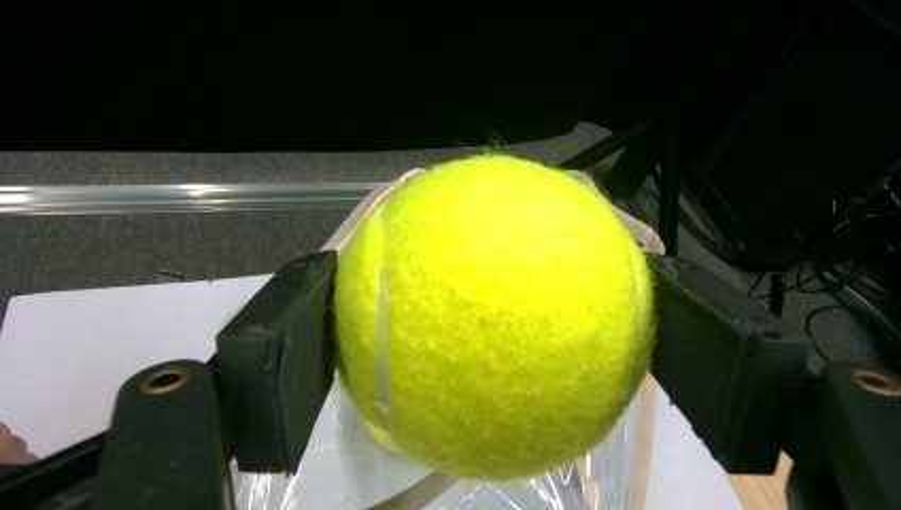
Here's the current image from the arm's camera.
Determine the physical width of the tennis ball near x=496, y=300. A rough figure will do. Approximately 6 cm.
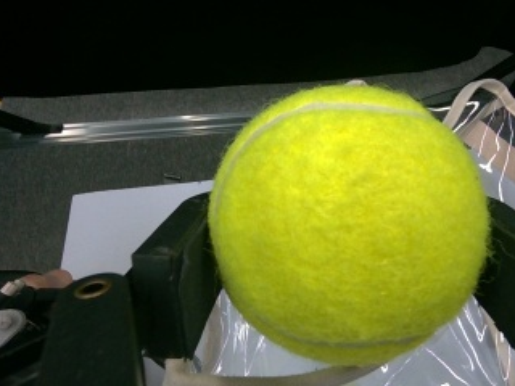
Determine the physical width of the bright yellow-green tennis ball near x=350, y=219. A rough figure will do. Approximately 6 cm.
